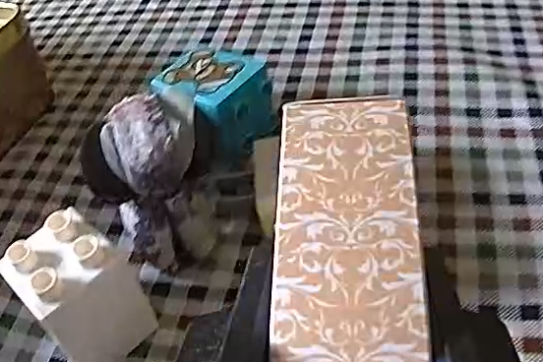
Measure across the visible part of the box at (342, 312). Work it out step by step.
Real span ~ 2.4 cm
Opposite edges: (271, 312), (427, 312)
Span in pixels = 427 - 271 = 156 px
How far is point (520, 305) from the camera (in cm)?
17.9
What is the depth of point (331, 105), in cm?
12.1
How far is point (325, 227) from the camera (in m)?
0.102
